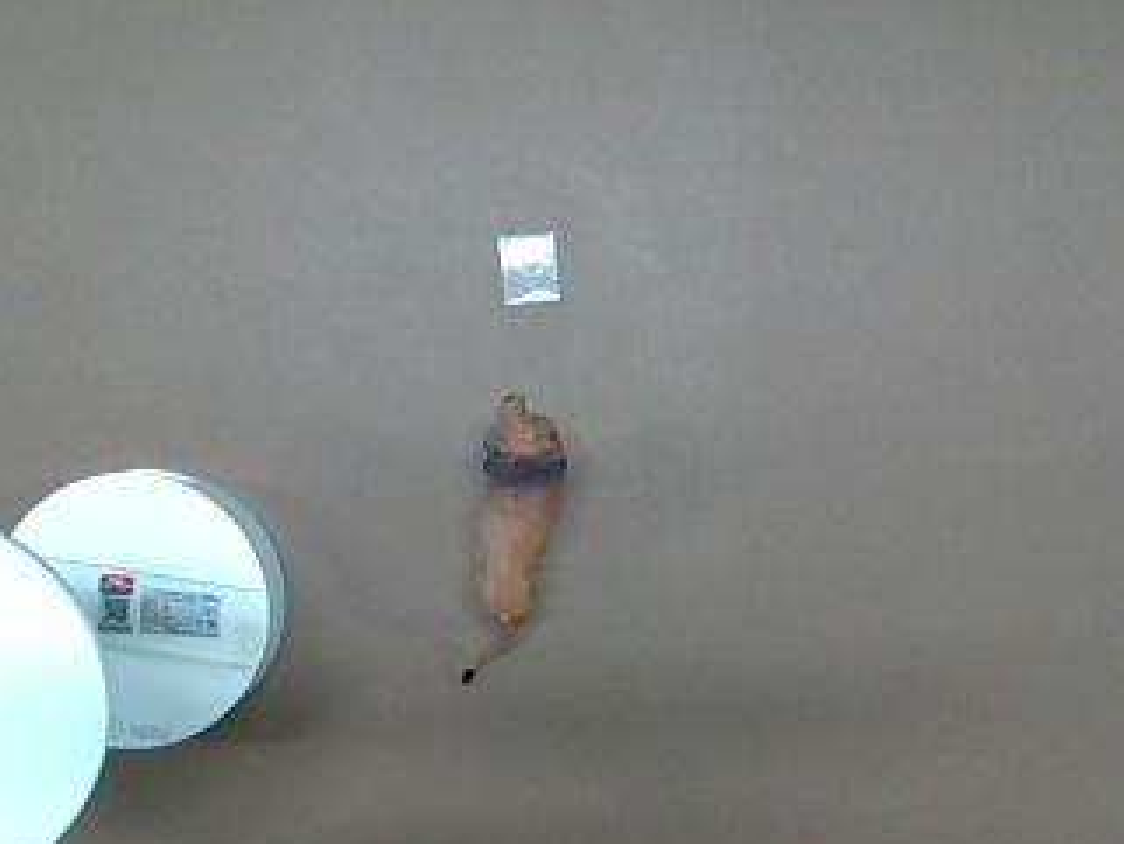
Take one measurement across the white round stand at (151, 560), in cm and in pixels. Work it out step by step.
Physical size ≈ 11.1 cm
Edge pixels: (112, 473), (223, 715)
Apparent size = √((223 - 112)² + (715 - 473)²) = 266 px
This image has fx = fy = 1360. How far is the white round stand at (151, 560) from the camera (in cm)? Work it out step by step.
Depth = focal length · physical size / apparent size = 1360 · 11.1 / 266 = 56.8 cm
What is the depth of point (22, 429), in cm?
59.5
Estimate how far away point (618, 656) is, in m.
0.605
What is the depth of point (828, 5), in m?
0.585
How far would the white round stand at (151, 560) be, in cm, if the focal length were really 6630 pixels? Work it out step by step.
Depth = focal length · physical size / apparent size = 6630 · 11.1 / 266 = 276.7 cm
